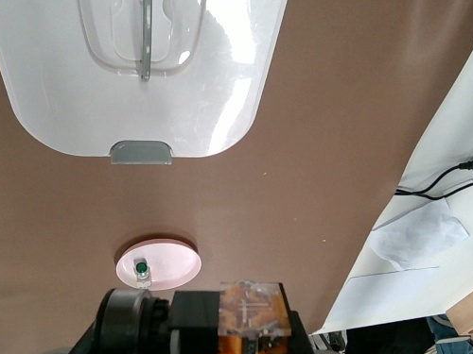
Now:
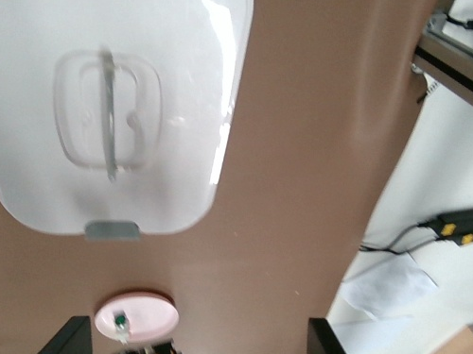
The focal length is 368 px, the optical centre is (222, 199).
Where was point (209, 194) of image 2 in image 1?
[249, 112]
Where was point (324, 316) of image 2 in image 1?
[350, 266]
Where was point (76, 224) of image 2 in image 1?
[100, 145]
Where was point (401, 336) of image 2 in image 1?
[425, 288]
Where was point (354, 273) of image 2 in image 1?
[385, 219]
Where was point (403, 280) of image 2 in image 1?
[435, 229]
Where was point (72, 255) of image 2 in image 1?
[91, 196]
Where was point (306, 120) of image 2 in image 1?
[352, 36]
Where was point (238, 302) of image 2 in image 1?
[263, 250]
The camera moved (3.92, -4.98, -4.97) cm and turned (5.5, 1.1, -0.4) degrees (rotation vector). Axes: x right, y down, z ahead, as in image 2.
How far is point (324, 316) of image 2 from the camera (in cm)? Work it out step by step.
In image 1: (350, 266)
Lens distortion: small
Without the rotation = (350, 266) rotated by (-5.5, -1.1, 0.4) degrees = (344, 304)
Shift in x = 344 − 324 = 20 px
Pixels from centre = 344 − 222 = 122 px
Depth = (focal length × move right − pixels from centre × move ahead) ÷ shift = (368 × 3.92 − 122 × (-4.97)) ÷ 20 = (1442.56 − (-606.34)) ÷ 20 = 2048.9 ÷ 20 = 102.4 cm
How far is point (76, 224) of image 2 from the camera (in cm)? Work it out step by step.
In image 1: (100, 145)
Lens distortion: small
Without the rotation = (100, 145) rotated by (-5.5, -1.1, 0.4) degrees = (94, 180)
Shift in y = 180 − 224 = -44 px
Pixels from centre = 180 − 199 = -19 px
Depth = (focal length × move down − pixels from centre × move ahead) ÷ shift = (368 × (-4.98) − (-19) × (-4.97)) ÷ (-44) = (-1832.64 − 94.43) ÷ (-44) = -1927.07 ÷ (-44) = 43.8 cm
